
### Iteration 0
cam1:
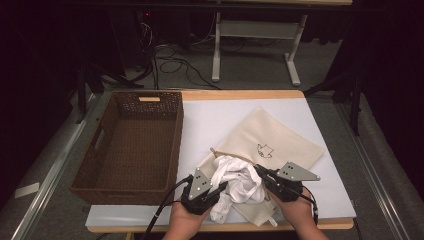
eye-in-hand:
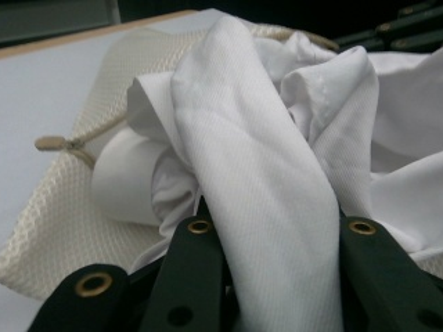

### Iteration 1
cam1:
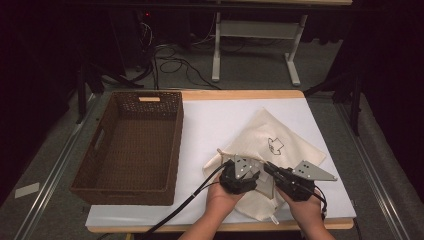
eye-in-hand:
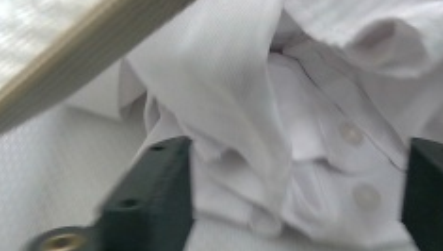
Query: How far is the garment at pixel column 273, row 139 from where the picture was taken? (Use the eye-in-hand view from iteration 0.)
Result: roughly 7.8 cm
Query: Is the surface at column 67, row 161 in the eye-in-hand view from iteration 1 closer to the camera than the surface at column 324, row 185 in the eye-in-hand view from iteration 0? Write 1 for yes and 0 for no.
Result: 0
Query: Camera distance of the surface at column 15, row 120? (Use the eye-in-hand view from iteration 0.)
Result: roughly 28.1 cm
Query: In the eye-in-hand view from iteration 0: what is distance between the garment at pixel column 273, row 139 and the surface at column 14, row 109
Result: roughly 30.5 cm
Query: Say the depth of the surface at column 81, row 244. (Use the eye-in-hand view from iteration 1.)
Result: roughly 6.9 cm
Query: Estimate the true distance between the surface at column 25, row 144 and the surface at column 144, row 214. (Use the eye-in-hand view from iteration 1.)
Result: roughly 13.8 cm
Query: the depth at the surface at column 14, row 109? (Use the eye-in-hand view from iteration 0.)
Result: roughly 29.3 cm
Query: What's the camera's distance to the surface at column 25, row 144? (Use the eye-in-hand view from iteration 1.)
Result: roughly 18.9 cm
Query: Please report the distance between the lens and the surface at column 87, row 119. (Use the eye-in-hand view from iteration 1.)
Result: roughly 20.1 cm
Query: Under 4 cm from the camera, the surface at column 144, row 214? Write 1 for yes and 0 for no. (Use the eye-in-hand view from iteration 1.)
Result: 0
